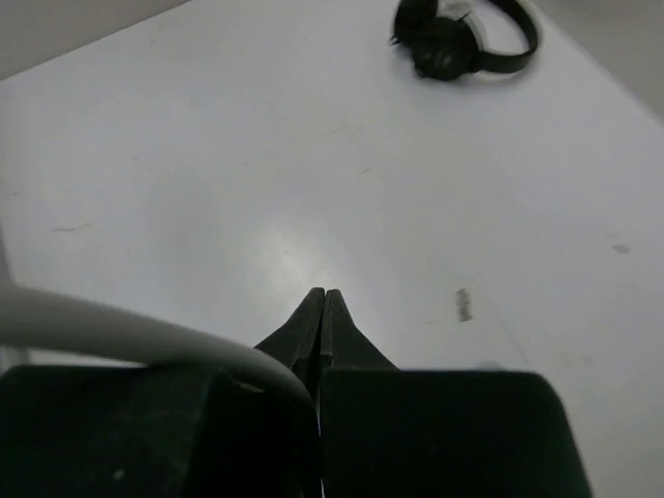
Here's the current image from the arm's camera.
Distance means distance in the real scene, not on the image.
As the crow flies, the spot at <424, 228> to the spot at <43, 103> is 50.3 centimeters.
Looking at the spot at <43, 103> and the spot at <638, 154>, the camera sits closer to the spot at <638, 154>.
The distance between the camera and the spot at <174, 232> comes out to 43.2 centimeters.
The camera sees the spot at <51, 45> at a depth of 52.4 centimeters.
For the spot at <424, 228> versus the spot at <244, 92>, the deeper object is the spot at <244, 92>.
